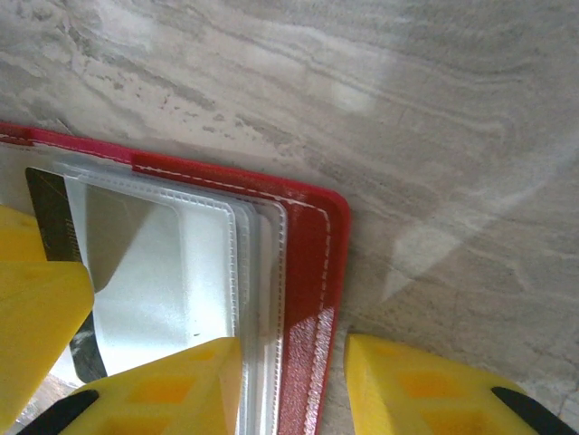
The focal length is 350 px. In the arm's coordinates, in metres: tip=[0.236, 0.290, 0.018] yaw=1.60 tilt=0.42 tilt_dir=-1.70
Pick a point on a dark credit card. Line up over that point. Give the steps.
Dark credit card: pixel (48, 210)
Spot straight below the gripper: (294, 351)
Gap right in the image ~ -0.077 m
Gap up in the image ~ 0.032 m
Image right, in the arm's axes = (cos(yaw), sin(yaw)) = (cos(1.60), sin(1.60)) = (-0.029, 1.000)
Image up, in the arm's axes = (-sin(yaw), cos(yaw)) = (-1.000, -0.029)
Move = gap right * image right + gap up * image up = -0.077 * (-0.029, 1.000) + 0.032 * (-1.000, -0.029) = (-0.030, -0.078) m
Goal = tip + move = (0.236, 0.290) + (-0.030, -0.078) = (0.206, 0.212) m
Length of the move = sqrt((-0.030)**2 + (-0.078)**2) = 0.084 m
Lined up before the move (within 0.02 m)? 0.084 >= 0.02, so no
